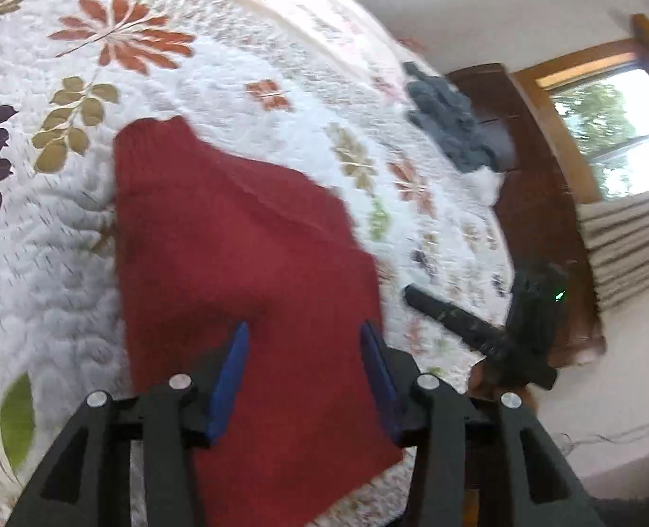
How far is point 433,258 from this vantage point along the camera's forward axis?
0.568m

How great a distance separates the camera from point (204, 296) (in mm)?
154

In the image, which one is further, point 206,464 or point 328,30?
point 328,30

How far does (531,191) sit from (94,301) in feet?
5.392

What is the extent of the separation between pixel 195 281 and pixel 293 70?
40.9 cm

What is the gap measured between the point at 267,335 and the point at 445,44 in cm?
246.6

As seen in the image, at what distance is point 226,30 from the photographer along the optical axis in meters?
0.304

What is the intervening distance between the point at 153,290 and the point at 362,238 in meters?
0.293

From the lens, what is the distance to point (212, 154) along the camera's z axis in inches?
8.17

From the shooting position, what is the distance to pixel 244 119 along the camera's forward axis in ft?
0.902

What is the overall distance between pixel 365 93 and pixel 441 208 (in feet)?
1.120

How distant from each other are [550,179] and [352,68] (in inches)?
48.64

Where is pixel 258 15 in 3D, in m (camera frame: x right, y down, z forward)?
(-0.109, -0.447, 0.376)

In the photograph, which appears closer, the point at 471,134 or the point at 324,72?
the point at 324,72

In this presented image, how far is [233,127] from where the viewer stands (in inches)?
10.20

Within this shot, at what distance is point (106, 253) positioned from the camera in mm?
136

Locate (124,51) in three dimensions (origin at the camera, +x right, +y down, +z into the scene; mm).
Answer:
(-180, -196, 167)

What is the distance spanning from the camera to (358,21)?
836mm

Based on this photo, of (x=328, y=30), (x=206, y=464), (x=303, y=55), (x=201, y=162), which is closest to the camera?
(x=206, y=464)

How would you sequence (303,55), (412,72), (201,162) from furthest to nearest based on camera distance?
(412,72) > (303,55) > (201,162)

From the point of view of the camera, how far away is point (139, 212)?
143 mm

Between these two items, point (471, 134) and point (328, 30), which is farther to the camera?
point (471, 134)

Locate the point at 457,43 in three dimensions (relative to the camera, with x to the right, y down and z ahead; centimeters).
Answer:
(105.3, -166.2, 158.6)
